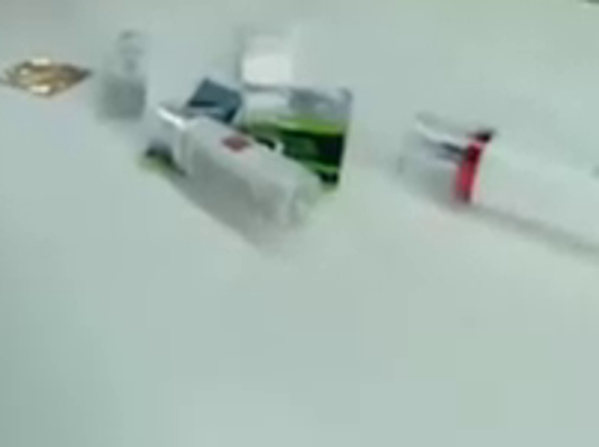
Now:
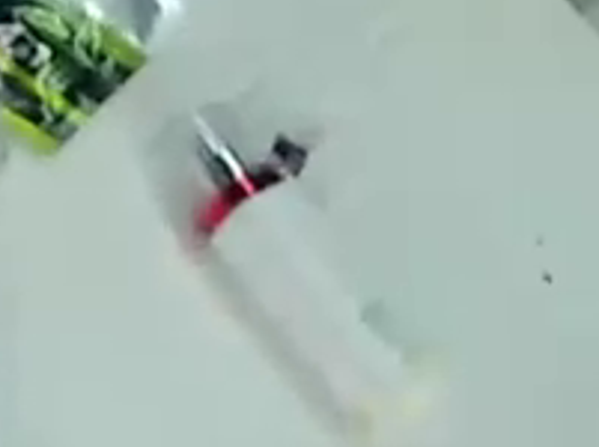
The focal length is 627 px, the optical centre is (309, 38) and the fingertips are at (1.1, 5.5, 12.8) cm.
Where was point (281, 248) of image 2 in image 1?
[523, 171]
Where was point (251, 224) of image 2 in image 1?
[495, 166]
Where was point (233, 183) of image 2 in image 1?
[467, 150]
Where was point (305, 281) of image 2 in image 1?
[549, 180]
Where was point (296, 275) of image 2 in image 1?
[541, 180]
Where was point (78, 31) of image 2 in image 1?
[292, 123]
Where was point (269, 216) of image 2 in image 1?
[504, 156]
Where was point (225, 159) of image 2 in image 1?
[451, 142]
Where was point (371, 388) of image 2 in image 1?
out of view
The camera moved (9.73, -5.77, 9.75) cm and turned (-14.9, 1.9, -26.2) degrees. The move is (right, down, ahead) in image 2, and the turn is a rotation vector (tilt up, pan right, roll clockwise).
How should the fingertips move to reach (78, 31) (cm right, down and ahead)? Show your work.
Same point in image 1: (292, 123)
Lens distortion: small
Corrected for the turn = (292, 123) rotated by (14.9, -1.9, 26.2) degrees = (273, -56)
Shift in x = 273 - 78 = 195 px
Pixels from centre = 273 - 309 = -36 px
Depth = (focal length * move right - pixels from centre * move ahead) / shift = (627 * 9.73 - (-36) * 9.75) / 195 = (6100.71 - (-351)) / 195 = 6451.71 / 195 = 33.1 cm
Right of the camera: about -12.7 cm
Down from the camera: about -0.4 cm
From the fingertips = (right, down, depth) - fingertips = (-12.7, -0.4, 33.1) - (1.1, 5.5, 12.8) = (-13.8, -5.9, 20.3) cm
Would closing now pinch that exact spot? no
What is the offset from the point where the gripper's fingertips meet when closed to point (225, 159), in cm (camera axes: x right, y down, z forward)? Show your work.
Same point in image 1: (451, 142)
Lens distortion: small
Corrected for the turn = (451, 142) rotated by (14.9, -1.9, 26.2) degrees = (405, 29)
Shift in x = 405 - 225 = 180 px
Pixels from centre = 405 - 309 = 96 px
Depth = (focal length * move right - pixels from centre * move ahead) / shift = (627 * 9.73 - 96 * 9.75) / 180 = (6100.71 - 936) / 180 = 5164.71 / 180 = 28.7 cm
Right of the camera: about -3.9 cm
Down from the camera: about 5.7 cm
From the fingertips = (right, down, depth) - fingertips = (-3.9, 5.7, 28.7) - (1.1, 5.5, 12.8) = (-5.0, 0.2, 15.9) cm
Would closing now pinch that exact spot? no
